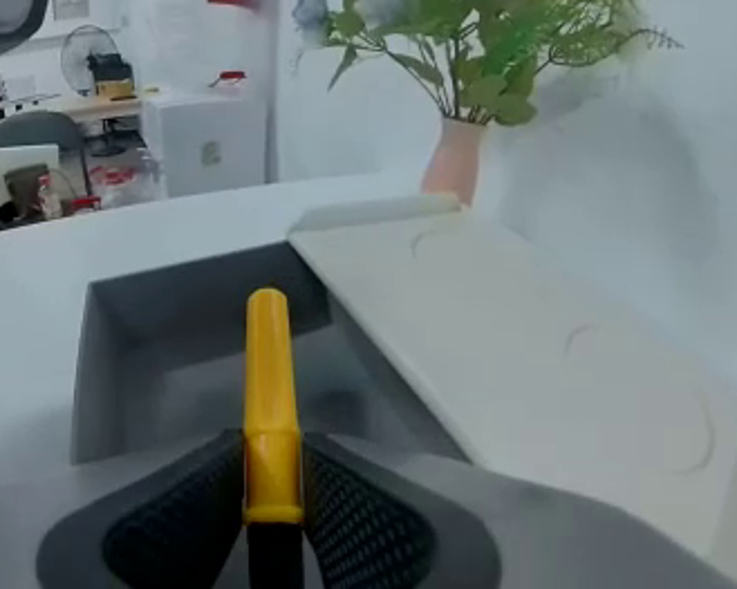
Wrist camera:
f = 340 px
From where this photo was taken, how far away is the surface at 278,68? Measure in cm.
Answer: roughly 72.4 cm
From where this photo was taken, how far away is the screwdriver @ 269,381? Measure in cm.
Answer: roughly 11.9 cm
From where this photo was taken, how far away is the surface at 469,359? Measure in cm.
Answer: roughly 13.8 cm
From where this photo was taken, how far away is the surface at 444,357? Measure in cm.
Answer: roughly 13.7 cm
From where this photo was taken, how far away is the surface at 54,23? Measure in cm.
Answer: roughly 243.4 cm
